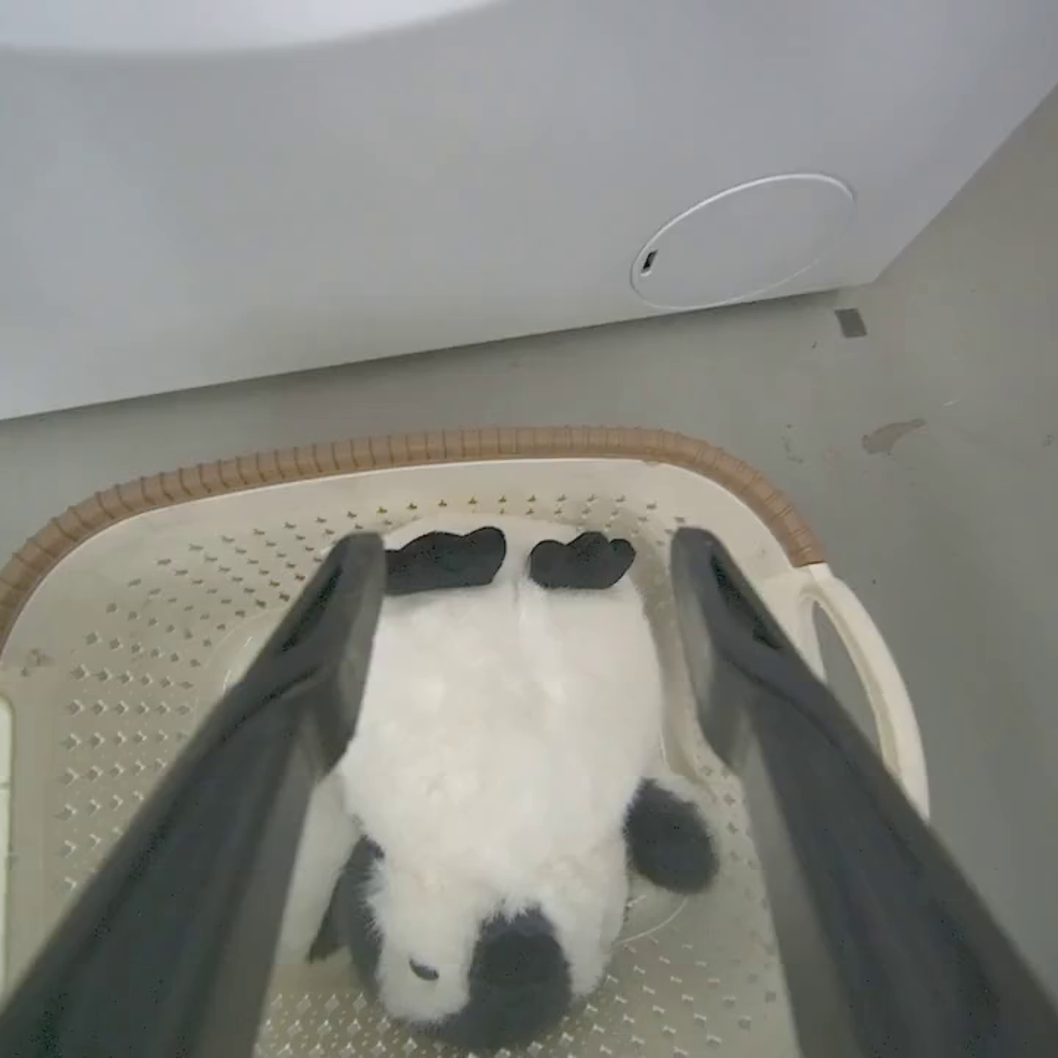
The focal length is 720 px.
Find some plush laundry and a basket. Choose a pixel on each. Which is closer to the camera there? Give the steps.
Plush laundry: at (492, 706), depth ≈ 25.9 cm
Basket: at (96, 648), depth ≈ 28.6 cm
Compare the depths: 25.9 < 28.6
Closer to the camera: plush laundry
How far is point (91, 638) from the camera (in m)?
0.283
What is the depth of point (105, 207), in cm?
25.2
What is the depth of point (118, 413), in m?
0.410
